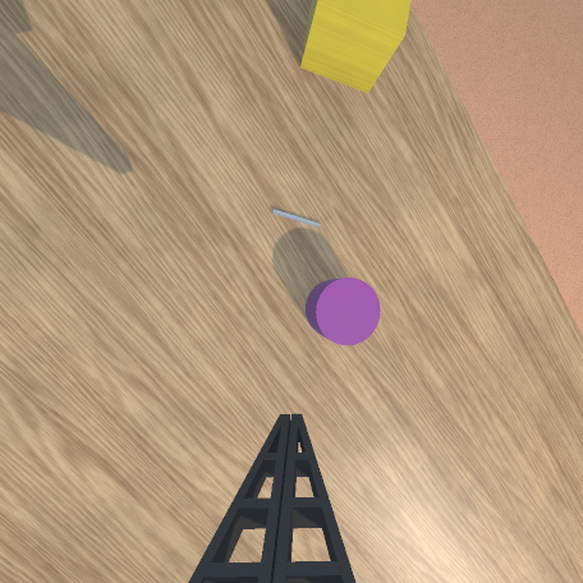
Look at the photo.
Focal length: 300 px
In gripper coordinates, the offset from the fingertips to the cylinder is 26 mm to the right, 3 mm up and 90 mm forward.
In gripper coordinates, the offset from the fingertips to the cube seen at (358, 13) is 32 mm to the right, 161 mm up and 128 mm forward.
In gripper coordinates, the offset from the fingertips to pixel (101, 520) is 129 mm to the left, 121 mm down and 38 mm forward.
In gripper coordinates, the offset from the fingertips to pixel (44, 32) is 144 mm to the left, 155 mm up and 135 mm forward.
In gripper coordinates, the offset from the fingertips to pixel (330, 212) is 19 mm to the right, 57 mm up and 143 mm forward.
